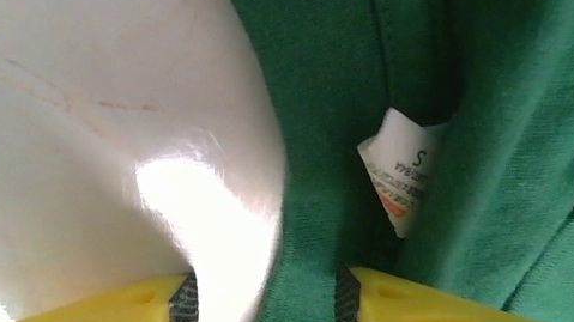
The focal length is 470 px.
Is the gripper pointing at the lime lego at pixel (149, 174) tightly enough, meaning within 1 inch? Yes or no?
I can't answer that: there isn't a lime lego in the photo.
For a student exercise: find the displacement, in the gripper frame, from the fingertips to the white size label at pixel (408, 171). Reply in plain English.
For the tool tip to get to the white size label at pixel (408, 171), move it 0.9 inches right, 1.2 inches up and 0.1 inches back.
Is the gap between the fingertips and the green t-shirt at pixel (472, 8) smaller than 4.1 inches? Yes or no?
yes
